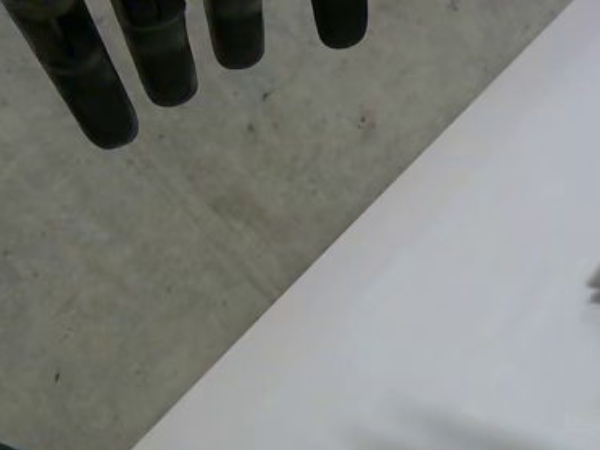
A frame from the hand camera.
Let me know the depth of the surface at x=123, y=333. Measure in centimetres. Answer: Its depth is about 62.7 cm.
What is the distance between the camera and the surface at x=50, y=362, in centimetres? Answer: Roughly 60.1 cm.
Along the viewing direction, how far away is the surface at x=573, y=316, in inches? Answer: The surface at x=573, y=316 sits about 12.0 in away.
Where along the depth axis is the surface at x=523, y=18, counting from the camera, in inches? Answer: Roughly 33.2 in from the viewpoint.
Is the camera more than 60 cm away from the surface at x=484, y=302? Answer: No.
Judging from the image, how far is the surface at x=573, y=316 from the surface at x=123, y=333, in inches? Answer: roughly 17.7 in
